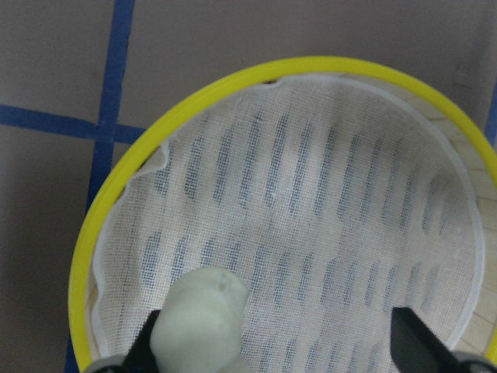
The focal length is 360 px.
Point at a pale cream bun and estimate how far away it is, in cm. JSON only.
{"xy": [200, 318], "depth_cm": 12.2}
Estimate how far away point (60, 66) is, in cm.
18.9
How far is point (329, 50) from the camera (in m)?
0.22
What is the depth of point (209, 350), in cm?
11.9
